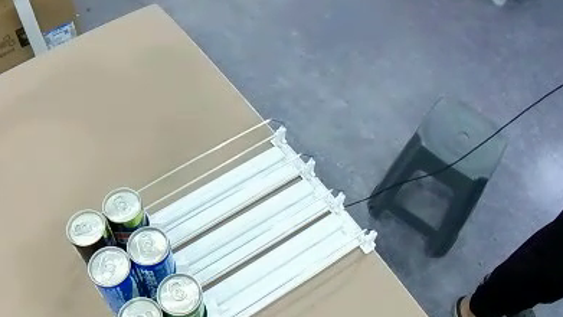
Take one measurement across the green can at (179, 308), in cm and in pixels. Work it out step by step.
Physical span ≈ 4.8 cm
Edge pixels: (162, 315), (201, 300)
Apparent span = √((201 - 162)² + (315 - 300)²) = 42 px
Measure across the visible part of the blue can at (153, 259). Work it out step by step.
Physical span ≈ 4.8 cm
Edge pixels: (134, 267), (172, 253)
Apparent span = √((172 - 134)² + (267 - 253)²) = 40 px
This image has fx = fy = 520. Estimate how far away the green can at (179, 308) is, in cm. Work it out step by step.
Depth = focal length · physical span / apparent span = 520 · 4.8 / 42 = 59.4 cm
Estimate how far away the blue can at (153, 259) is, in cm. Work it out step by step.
Depth = focal length · physical span / apparent span = 520 · 4.8 / 40 = 62.4 cm
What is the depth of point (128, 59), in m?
0.955
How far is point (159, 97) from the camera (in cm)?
90.8
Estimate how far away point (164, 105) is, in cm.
89.8
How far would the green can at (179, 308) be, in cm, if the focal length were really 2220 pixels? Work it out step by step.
Depth = focal length · physical span / apparent span = 2220 · 4.8 / 42 = 253.7 cm
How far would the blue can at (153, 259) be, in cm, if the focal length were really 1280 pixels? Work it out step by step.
Depth = focal length · physical span / apparent span = 1280 · 4.8 / 40 = 153.6 cm
